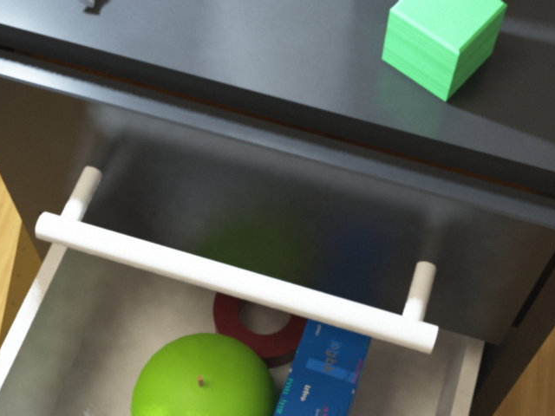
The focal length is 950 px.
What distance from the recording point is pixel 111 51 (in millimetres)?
345

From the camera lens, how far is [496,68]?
0.343 m

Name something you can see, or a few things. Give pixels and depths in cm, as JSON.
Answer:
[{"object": "cube", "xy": [441, 40], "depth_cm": 31.4}]

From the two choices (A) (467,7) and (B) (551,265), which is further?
(B) (551,265)

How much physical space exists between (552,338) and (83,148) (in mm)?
590

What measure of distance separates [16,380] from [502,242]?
0.842 feet

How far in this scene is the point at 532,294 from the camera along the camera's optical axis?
0.418m

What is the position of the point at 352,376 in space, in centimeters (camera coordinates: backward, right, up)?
(-47.4, 3.7, -8.4)

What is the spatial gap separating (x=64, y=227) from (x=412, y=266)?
0.141 meters

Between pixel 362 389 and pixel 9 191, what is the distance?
0.226m

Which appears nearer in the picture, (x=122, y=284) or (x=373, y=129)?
(x=373, y=129)

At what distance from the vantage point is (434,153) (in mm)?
336

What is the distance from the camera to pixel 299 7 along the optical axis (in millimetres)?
356

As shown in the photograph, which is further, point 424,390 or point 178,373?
point 424,390

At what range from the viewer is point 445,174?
0.340 meters

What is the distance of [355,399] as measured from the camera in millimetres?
546

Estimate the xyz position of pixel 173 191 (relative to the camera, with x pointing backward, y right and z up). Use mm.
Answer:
(-396, -43, 7)

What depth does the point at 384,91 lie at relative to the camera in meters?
0.338
